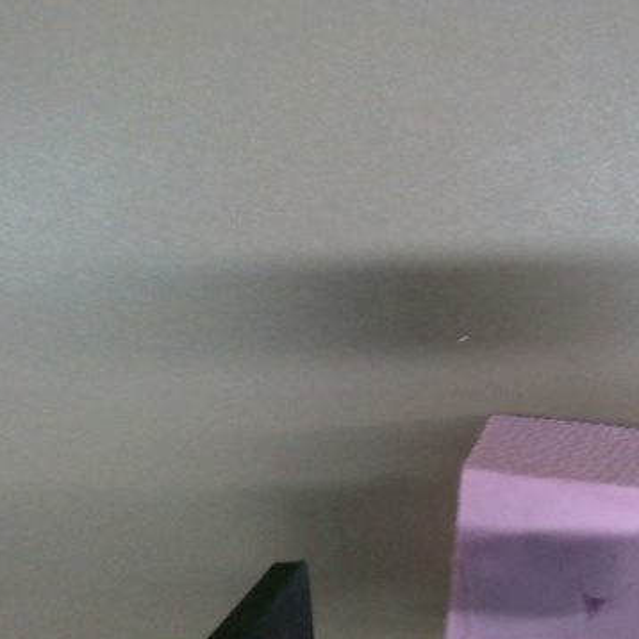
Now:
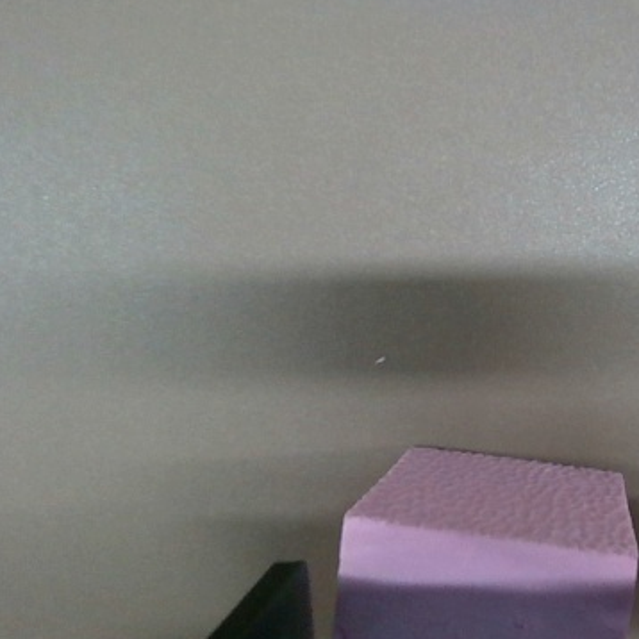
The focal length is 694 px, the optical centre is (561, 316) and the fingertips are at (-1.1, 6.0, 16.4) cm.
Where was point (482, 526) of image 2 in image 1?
[577, 475]
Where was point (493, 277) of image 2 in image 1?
[561, 262]
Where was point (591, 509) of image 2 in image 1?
out of view
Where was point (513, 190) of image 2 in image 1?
[578, 184]
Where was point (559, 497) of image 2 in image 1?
[632, 452]
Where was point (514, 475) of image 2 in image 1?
[589, 436]
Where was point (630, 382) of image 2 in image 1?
out of view
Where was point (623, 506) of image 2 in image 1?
out of view
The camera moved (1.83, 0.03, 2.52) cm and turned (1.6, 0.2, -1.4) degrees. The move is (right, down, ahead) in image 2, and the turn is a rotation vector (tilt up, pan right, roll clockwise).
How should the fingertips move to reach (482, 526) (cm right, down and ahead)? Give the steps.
Same point in image 1: (577, 475)
Lens distortion: small
With the camera's turn undone = (577, 475) rotated by (-1.6, -0.2, 1.4) degrees = (571, 496)
Shift in x = 571 − 482 = 89 px
Pixels from centre = 571 − 561 = 10 px
Depth = (focal length × move right − pixels from centre × move ahead) / shift = (694 × 1.83 − 10 × 2.52) / 89 = (1270.02 − 25.2) / 89 = 1244.82 / 89 = 14.0 cm
Right of the camera = (x − centre x) × depth / focal length = (482 − 561) × 14.0 / 694 = -1.6 cm
Down from the camera = (y − centre y) × depth / focal length = (526 − 316) × 14.0 / 694 = 4.2 cm
Offset = (right, down, depth) − fingertips = (-1.6, 4.2, 14.0) − (-1.1, 6.0, 16.4) = (-0.5, -1.8, -2.4) cm
If I closed now, would that point be between the fingertips? no
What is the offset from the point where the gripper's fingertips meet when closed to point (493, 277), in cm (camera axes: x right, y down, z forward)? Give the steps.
Same point in image 1: (561, 262)
Lens distortion: small
With the camera's turn undone = (561, 262) rotated by (-1.6, -0.2, 1.4) degrees = (560, 281)
Shift in x = 560 − 493 = 67 px
Pixels from centre = 560 − 561 = -1 px
Depth = (focal length × move right − pixels from centre × move ahead) / shift = (694 × 1.83 − (-1) × 2.52) / 67 = (1270.02 − (-2.52)) / 67 = 1272.54 / 67 = 19.0 cm
Right of the camera = (x − centre x) × depth / focal length = (493 − 561) × 19.0 / 694 = -1.9 cm
Down from the camera = (y − centre y) × depth / focal length = (277 − 316) × 19.0 / 694 = -1.1 cm
Offset = (right, down, depth) − fingertips = (-1.9, -1.1, 19.0) − (-1.1, 6.0, 16.4) = (-0.8, -7.1, 2.6) cm
If I closed now, would that point be between the fingertips? no
